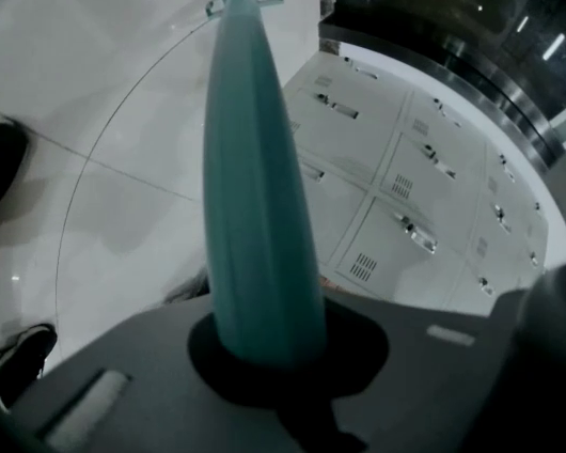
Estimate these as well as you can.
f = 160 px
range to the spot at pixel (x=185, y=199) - 458 mm
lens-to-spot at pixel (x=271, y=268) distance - 62 mm
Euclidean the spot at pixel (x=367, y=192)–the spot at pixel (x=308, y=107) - 381 mm
